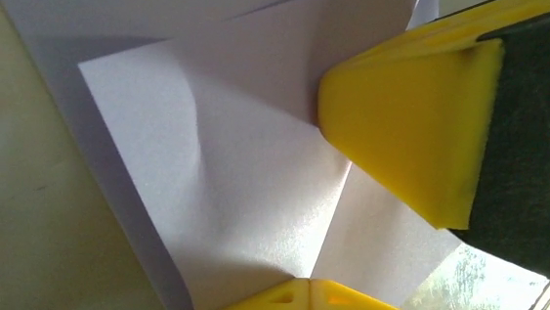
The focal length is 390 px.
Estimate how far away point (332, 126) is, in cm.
8.5
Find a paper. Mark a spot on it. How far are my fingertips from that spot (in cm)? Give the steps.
Where the fingertips would meet: at (309, 299), depth: about 9.4 cm
Paper: at (237, 177), depth: about 8.2 cm
Forward = object depth - fingertip depth = 8.2 - 9.4 = -1.2 cm
Right of the fingertips: about -1.5 cm
Down from the fingertips: about -3.0 cm
Distance = sqrt(forward^2 + right^2 + down^2) = sqrt((-1.2)^2 + (-1.5)^2 + (-3.0)^2) = 3.6 cm
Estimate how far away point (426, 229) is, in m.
0.131
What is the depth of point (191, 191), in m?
0.077
